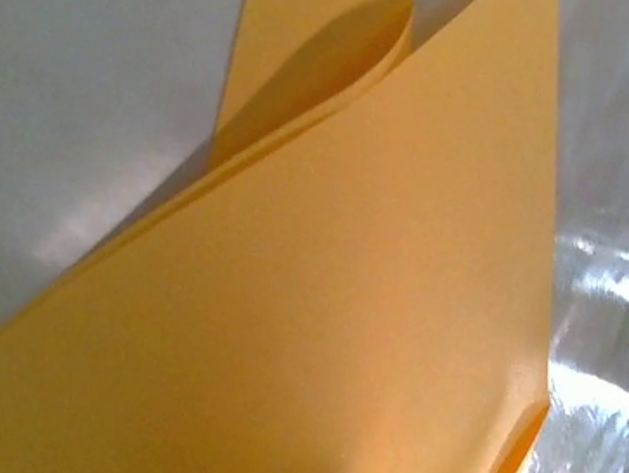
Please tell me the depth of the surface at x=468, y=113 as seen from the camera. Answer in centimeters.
8.6
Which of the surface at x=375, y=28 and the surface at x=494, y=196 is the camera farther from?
surface at x=494, y=196
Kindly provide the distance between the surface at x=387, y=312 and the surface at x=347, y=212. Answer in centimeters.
1.9
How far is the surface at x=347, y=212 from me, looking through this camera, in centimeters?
7.3
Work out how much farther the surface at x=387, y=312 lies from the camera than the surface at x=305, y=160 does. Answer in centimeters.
2.0
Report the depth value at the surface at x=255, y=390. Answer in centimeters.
7.1
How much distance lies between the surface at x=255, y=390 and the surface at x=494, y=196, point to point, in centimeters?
4.8
